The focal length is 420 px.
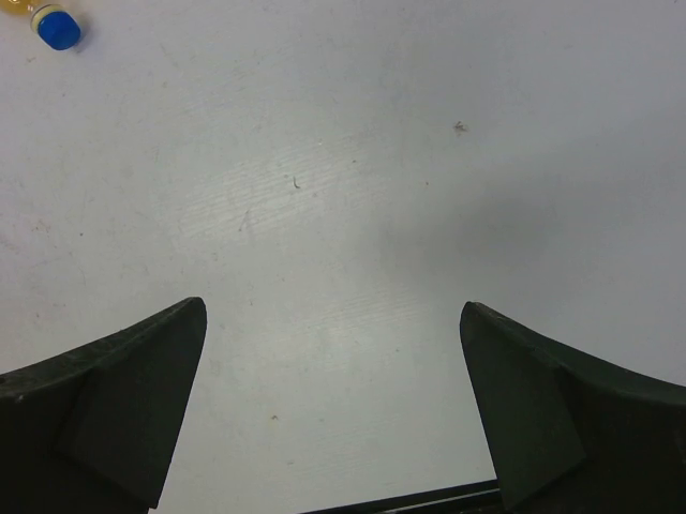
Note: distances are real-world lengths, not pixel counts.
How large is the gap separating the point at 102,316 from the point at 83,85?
216 millimetres

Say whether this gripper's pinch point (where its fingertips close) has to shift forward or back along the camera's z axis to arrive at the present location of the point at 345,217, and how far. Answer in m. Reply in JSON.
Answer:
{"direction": "forward", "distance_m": 0.212}

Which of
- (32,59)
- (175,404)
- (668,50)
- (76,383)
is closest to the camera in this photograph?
(76,383)

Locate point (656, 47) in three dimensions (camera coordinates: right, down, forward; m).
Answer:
(0.233, -0.154, 0.308)

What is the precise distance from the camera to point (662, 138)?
317 millimetres

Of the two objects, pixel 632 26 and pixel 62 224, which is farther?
pixel 62 224

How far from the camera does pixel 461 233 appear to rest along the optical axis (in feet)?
1.147

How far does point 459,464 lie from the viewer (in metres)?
0.387

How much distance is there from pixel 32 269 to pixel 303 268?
0.276 metres

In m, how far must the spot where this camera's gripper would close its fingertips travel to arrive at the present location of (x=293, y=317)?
0.241

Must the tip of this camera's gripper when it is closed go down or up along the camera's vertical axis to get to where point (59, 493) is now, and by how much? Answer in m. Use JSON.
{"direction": "down", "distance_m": 0.023}

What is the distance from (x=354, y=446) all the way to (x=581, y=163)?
0.316 meters

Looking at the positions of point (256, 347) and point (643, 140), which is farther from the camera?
point (256, 347)

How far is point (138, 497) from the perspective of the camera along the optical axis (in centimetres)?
10.0

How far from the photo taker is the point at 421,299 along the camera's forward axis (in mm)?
364

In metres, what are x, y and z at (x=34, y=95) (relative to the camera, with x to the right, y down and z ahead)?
(-0.281, -0.147, 0.383)

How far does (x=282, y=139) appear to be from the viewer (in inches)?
14.07

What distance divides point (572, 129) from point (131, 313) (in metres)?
0.421

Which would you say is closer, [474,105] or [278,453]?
[474,105]

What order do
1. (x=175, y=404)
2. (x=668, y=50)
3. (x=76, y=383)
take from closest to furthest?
(x=76, y=383)
(x=175, y=404)
(x=668, y=50)

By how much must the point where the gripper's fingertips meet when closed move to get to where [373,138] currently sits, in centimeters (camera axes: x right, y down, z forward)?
(3.0, -11.5, 19.8)

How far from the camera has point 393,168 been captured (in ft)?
1.144

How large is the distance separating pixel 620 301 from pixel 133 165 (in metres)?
0.435

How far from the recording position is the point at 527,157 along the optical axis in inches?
13.10

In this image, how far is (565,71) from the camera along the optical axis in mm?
319

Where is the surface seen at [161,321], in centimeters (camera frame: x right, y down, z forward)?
(-4.9, 1.8, 11.5)

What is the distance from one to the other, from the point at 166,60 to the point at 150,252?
0.171 meters
